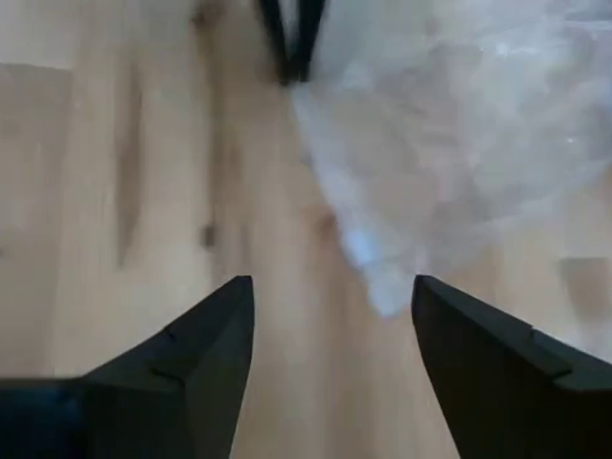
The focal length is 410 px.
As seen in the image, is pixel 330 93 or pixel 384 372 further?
pixel 330 93

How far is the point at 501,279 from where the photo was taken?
18.5 centimetres

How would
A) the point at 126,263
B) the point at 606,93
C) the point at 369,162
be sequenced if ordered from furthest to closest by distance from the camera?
1. the point at 606,93
2. the point at 369,162
3. the point at 126,263

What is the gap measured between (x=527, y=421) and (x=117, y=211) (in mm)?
133

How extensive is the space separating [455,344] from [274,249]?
8.6cm

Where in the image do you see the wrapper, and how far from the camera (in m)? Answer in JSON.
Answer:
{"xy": [491, 140], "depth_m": 0.217}

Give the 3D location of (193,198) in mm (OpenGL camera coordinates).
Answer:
(-42, 12, -154)

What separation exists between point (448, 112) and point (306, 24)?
0.279ft

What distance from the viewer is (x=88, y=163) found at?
0.15m

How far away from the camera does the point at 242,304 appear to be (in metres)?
0.09

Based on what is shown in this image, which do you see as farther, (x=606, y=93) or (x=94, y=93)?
(x=606, y=93)

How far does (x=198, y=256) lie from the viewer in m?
0.15

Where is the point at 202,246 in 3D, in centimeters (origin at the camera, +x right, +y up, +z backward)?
(-3.7, -0.6, -14.9)

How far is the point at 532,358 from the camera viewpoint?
0.210 ft

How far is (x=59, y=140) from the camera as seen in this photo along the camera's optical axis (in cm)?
14.6

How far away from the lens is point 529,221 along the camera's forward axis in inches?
8.03

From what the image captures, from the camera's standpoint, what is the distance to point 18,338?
12.1cm

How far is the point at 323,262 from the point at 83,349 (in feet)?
0.28
